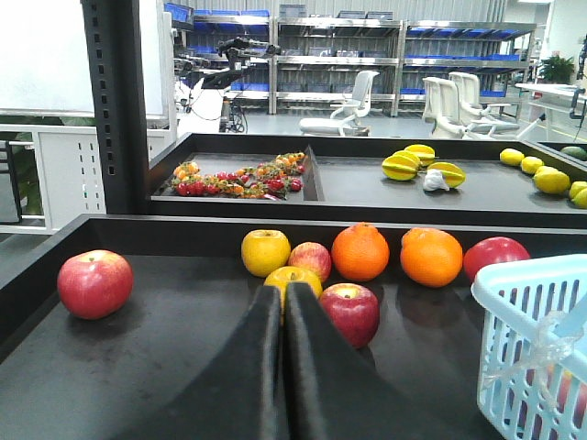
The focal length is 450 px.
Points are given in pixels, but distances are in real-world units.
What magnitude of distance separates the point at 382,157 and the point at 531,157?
456 millimetres

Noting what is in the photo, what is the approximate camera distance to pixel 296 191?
1.221 metres

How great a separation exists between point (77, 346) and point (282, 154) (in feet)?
3.588

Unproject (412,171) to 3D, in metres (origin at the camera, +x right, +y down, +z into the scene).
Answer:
(0.373, -0.085, 1.297)

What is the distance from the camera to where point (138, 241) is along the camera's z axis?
0.819 m

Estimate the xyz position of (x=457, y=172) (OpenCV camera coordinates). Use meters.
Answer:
(0.477, -0.078, 1.239)

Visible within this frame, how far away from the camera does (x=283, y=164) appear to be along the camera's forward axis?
1.384 metres

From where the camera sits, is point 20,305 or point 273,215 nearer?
point 20,305

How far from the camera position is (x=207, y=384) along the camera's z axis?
0.236ft

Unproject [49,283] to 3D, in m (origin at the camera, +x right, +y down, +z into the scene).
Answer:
(-0.339, 0.121, 0.672)

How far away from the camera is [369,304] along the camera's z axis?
0.572m

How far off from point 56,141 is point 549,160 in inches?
59.50

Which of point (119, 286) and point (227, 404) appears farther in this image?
point (119, 286)

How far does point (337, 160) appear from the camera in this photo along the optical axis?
1541 mm

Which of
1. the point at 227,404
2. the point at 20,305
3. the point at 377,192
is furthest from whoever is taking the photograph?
the point at 377,192

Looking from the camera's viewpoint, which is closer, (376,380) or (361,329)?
(376,380)

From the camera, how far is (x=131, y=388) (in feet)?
1.658

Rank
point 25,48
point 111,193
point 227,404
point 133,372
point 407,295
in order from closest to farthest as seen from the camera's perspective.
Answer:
point 227,404 → point 133,372 → point 407,295 → point 111,193 → point 25,48

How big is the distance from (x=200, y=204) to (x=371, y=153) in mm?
840

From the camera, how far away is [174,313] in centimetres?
65.0

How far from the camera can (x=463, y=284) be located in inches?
29.84

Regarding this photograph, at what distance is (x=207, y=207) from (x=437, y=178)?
65.0 centimetres

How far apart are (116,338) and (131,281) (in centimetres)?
8.2
